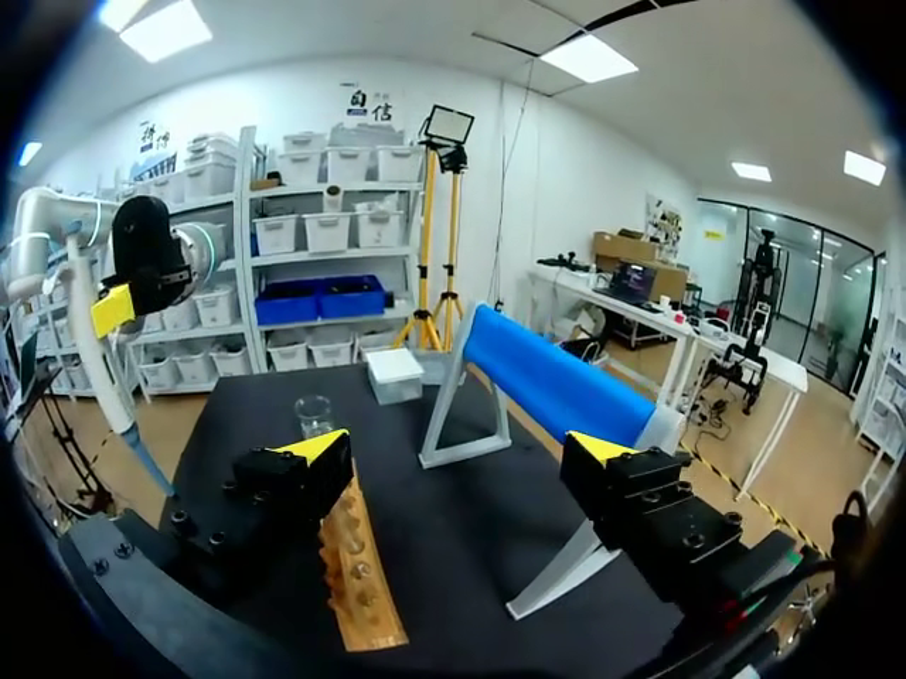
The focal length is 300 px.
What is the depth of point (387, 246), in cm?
179.0
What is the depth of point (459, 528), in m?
0.34
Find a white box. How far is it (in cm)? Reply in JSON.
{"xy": [394, 374], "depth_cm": 60.9}
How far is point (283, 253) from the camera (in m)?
1.57
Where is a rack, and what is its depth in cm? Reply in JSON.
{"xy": [361, 570], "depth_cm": 20.1}
